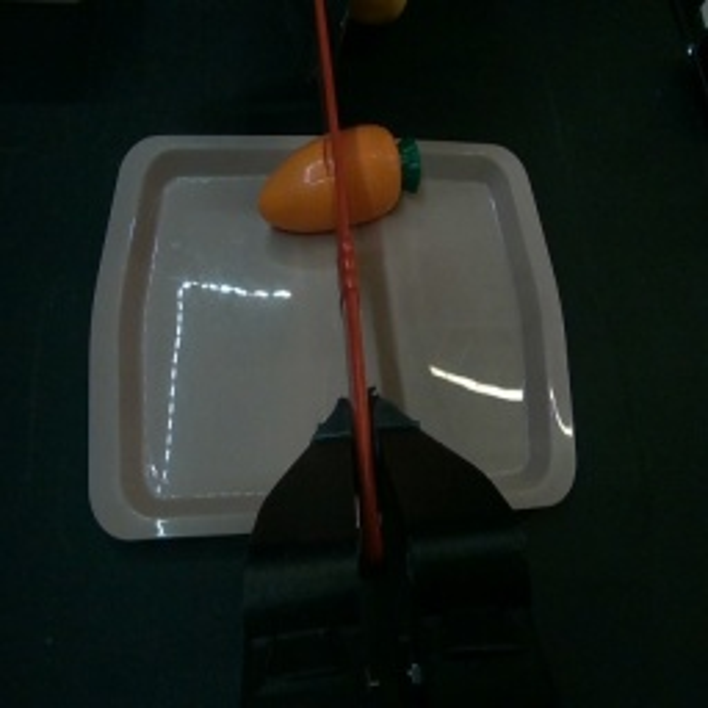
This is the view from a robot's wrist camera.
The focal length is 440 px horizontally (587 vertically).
In this picture, how far from the camera is the salmon-pink board at <167, 333>? Tell me briefly.
Somewhere near 21.1 centimeters.
depth from camera for the surface at <286, 446>
Tell me briefly.
About 19.9 centimeters.
If you measured straight from the surface at <300, 648> to the surface at <56, 338> with a ruler, what would you get? Tell me briefly.
Approximately 19.5 centimeters.
